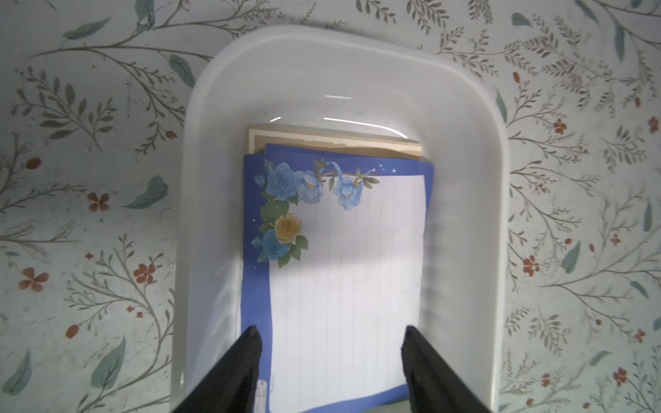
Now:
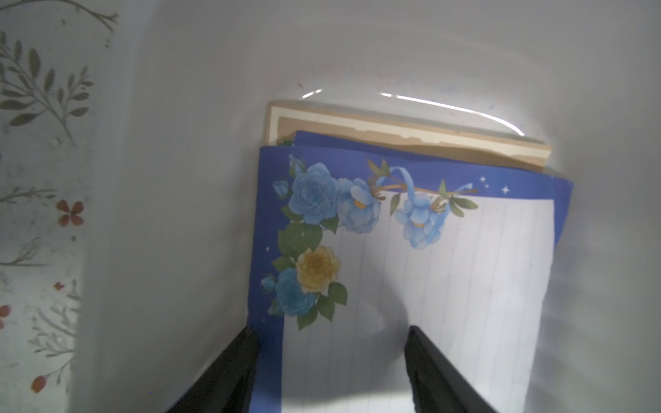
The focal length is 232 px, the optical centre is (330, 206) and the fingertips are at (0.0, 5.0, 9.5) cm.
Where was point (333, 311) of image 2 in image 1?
[300, 254]
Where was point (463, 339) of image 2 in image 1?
[380, 262]
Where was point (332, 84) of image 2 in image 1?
[288, 112]
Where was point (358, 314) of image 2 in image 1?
[316, 254]
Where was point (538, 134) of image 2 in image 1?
[414, 137]
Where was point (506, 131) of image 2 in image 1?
[396, 136]
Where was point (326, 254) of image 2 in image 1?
[292, 218]
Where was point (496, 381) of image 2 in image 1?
[403, 286]
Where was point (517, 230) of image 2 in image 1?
[404, 194]
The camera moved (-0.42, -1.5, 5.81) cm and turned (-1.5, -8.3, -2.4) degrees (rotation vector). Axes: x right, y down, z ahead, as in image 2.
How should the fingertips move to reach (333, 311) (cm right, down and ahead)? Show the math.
Match in image 1: (300, 254)
Lens distortion: small
With the camera's turn undone = (300, 254) rotated by (1.5, 8.3, 2.4) degrees = (332, 247)
Shift in y = 247 - 311 = -64 px
Pixels from centre = 247 - 206 = 41 px
Depth = (focal length * move down - pixels from centre * move ahead) / shift = (232 * (-1.5) - 41 * 5.81) / (-64) = (-348 - 238.21) / (-64) = -586.21 / (-64) = 9.2 cm
Right of the camera ~ 0.1 cm
Down from the camera ~ 3.9 cm
Offset = (right, down, depth) - fingertips = (0.1, 3.9, 9.2) - (0.0, 5.0, 9.5) = (0.1, -1.1, -0.3) cm
Would the fingertips close on that exact spot? maybe
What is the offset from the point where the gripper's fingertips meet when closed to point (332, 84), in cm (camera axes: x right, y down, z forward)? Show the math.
Match in image 1: (288, 112)
Lens distortion: small, but non-square pixels can throw off triangulation
Estimated depth ~ 9.5 cm
Right of the camera ~ 0.1 cm
Down from the camera ~ -4.7 cm
Offset = (right, down, depth) - fingertips = (0.1, -4.7, 9.5) - (0.0, 5.0, 9.5) = (0.1, -9.7, 0.0) cm
Would the fingertips close on that exact spot? no
